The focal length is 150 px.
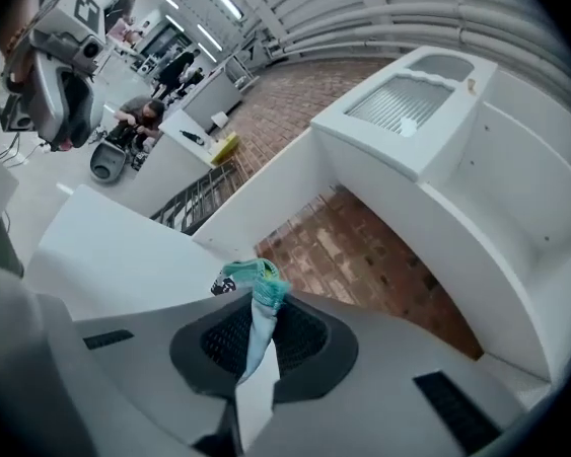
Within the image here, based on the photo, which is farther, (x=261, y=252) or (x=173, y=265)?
(x=261, y=252)

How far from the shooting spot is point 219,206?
98.7 centimetres

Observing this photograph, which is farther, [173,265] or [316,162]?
[316,162]

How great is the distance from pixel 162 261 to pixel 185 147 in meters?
0.973

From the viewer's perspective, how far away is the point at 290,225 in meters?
0.649

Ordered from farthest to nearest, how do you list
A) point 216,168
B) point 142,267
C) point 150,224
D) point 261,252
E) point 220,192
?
1. point 220,192
2. point 216,168
3. point 261,252
4. point 150,224
5. point 142,267

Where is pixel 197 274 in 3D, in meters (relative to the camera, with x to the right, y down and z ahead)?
(-0.245, 0.134, 0.384)

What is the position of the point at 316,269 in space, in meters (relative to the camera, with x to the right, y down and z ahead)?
(0.111, 0.143, 0.531)

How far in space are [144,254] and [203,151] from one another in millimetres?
1176

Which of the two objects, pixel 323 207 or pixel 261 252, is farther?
pixel 261 252

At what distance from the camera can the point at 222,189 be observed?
1.044 meters

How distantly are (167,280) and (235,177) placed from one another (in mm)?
880

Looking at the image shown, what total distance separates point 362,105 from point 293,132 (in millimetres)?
707

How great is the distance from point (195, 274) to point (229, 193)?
721mm

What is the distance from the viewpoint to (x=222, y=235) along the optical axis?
49.6cm

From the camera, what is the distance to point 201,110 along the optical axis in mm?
1579

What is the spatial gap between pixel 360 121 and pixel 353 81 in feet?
3.461

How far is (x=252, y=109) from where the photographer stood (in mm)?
1450

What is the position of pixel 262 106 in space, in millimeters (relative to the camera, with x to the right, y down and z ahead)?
(-230, -1312, 1332)

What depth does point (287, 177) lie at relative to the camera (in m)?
0.435

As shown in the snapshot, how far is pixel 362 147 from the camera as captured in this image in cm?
24.6

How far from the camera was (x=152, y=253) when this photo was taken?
29.5 centimetres

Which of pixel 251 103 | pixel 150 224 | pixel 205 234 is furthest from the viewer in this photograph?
pixel 251 103
